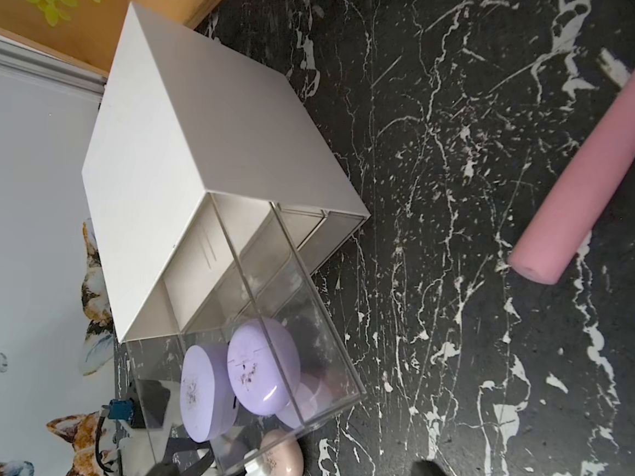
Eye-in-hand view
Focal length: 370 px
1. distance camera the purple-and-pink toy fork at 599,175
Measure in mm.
187 millimeters
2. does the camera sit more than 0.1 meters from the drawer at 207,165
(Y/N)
Y
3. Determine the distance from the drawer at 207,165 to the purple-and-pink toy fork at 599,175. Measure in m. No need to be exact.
0.20 meters
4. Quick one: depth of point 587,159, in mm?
190 millimeters
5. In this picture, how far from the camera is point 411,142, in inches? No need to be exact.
11 inches
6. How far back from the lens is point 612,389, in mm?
190 millimeters
